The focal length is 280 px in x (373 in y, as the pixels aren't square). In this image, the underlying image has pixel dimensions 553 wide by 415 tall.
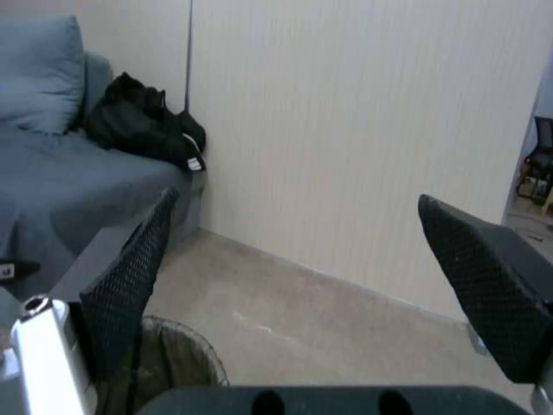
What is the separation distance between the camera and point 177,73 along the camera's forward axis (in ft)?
4.15

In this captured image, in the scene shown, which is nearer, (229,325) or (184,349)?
(184,349)

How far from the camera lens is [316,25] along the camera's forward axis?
1.07 m

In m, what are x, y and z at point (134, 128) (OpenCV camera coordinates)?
(-0.543, -0.237, 1.065)

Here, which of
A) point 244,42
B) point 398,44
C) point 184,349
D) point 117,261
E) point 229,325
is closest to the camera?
point 117,261

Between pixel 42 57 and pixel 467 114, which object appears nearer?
pixel 467 114

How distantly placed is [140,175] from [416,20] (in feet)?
3.35

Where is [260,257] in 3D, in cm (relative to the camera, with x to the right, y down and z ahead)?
(-7.8, 15.7, 126.3)

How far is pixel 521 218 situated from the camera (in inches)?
114.53

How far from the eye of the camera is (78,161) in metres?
0.90

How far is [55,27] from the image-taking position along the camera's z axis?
44.46 inches

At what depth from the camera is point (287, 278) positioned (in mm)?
1164

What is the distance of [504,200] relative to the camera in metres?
0.99

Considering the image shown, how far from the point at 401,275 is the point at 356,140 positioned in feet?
1.47

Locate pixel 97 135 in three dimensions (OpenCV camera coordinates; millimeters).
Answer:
(-705, -222, 1092)

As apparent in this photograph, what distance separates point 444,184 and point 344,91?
0.45 meters

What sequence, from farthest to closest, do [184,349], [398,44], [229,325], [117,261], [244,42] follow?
1. [244,42]
2. [398,44]
3. [229,325]
4. [184,349]
5. [117,261]

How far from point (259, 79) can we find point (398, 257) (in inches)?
30.94

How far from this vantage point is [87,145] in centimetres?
107.1

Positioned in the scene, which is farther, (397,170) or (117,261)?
(397,170)

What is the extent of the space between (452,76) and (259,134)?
0.73m

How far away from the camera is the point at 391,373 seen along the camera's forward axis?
82.2 centimetres

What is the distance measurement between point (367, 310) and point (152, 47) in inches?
49.56
